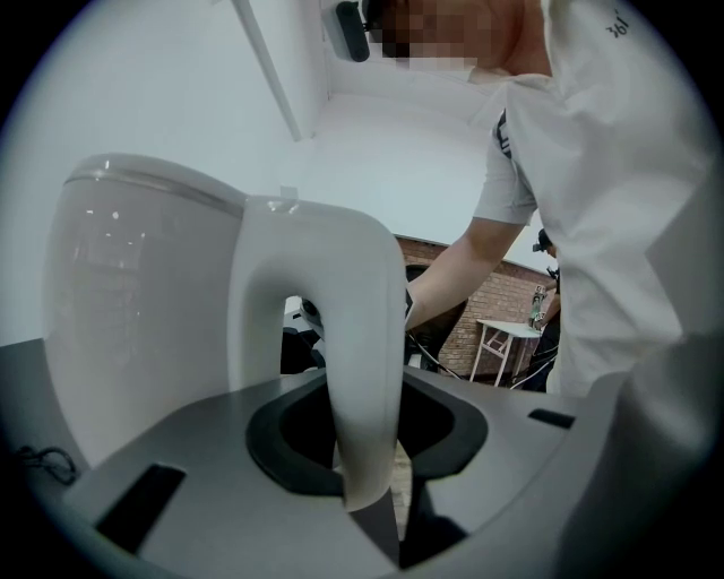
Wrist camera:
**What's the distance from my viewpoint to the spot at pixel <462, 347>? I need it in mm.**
1459 millimetres

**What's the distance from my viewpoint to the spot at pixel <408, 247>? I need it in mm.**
1487 millimetres

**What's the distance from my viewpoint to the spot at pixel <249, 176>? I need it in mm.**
776 millimetres

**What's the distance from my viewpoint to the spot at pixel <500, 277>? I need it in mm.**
1458 millimetres

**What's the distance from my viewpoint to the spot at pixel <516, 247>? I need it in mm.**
1414 millimetres

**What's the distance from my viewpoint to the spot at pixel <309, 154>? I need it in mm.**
1288 millimetres

